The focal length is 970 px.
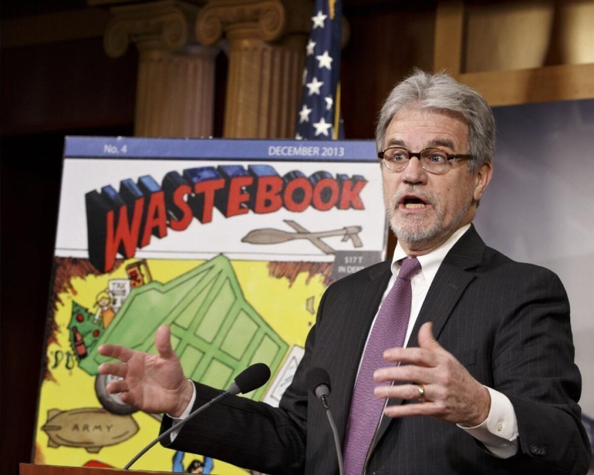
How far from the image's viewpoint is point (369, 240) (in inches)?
135

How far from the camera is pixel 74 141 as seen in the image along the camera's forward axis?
3.81 m

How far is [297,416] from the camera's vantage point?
2.48 metres

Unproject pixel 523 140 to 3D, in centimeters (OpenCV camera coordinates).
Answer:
(107, -46, 458)

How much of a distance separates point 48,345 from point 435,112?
76.0 inches

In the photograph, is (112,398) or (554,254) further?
(554,254)

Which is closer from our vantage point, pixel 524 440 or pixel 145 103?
pixel 524 440

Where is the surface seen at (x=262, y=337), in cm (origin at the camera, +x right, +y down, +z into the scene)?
(-12, 36, 344)

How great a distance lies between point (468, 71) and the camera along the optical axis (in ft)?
16.1

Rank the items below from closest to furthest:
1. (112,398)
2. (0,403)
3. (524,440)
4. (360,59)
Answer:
(524,440)
(112,398)
(360,59)
(0,403)

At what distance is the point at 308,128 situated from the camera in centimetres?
435

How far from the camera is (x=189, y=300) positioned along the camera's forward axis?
3547 millimetres

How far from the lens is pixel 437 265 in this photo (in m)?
2.34

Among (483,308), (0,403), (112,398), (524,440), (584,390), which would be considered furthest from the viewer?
(0,403)

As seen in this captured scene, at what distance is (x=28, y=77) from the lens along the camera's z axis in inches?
262

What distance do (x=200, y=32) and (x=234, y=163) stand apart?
1.89 metres

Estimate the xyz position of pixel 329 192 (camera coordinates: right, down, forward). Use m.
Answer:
(0.12, -0.16, 3.53)

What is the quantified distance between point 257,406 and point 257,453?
0.13 m

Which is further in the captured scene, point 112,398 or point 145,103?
point 145,103

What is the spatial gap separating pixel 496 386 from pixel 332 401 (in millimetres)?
419

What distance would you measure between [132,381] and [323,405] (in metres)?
0.43

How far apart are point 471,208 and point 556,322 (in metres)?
0.44

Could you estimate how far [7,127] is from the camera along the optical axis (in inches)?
266
